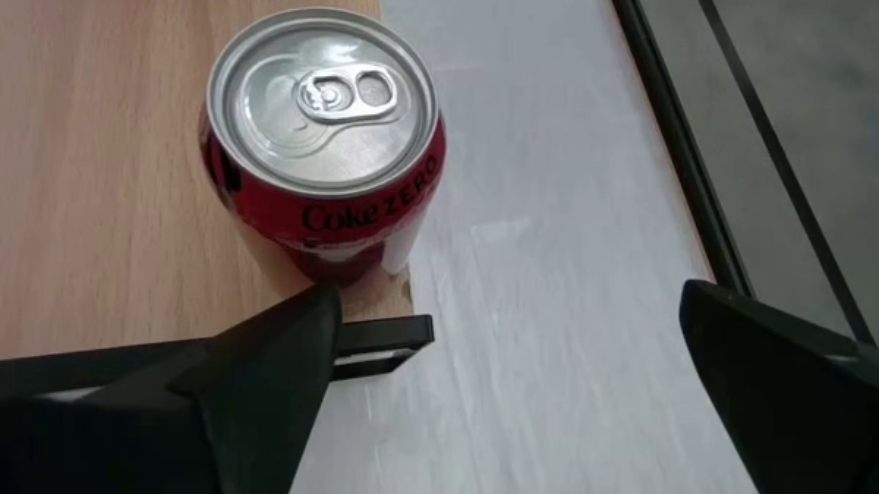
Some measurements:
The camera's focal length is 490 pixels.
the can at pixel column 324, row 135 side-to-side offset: 4 cm to the left.
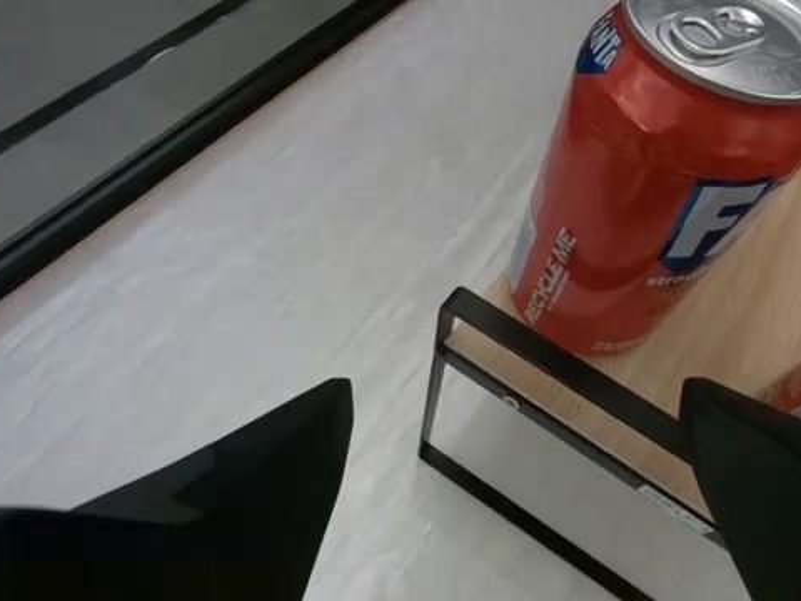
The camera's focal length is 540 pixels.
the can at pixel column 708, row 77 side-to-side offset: 4 cm to the right.
